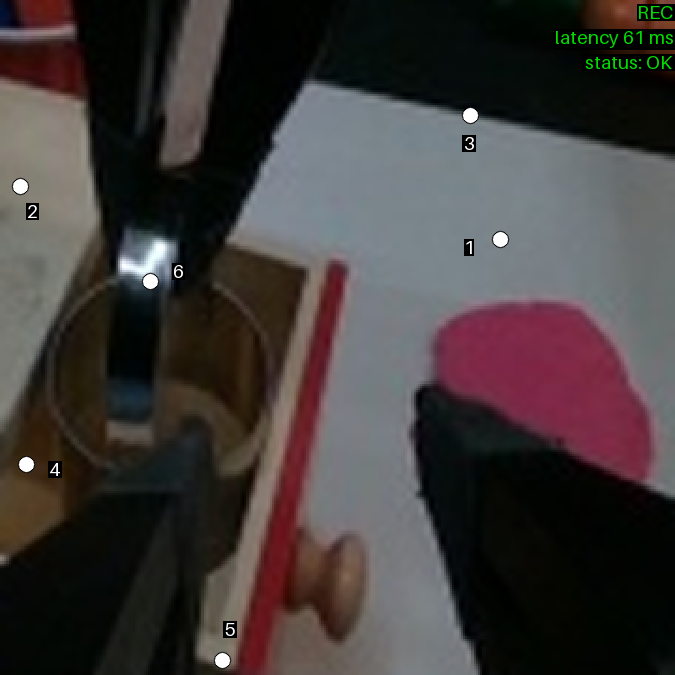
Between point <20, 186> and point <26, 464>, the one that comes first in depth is point <26, 464>.
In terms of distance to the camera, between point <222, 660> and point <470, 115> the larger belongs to point <470, 115>.
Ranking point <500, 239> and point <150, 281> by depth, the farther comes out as point <500, 239>.
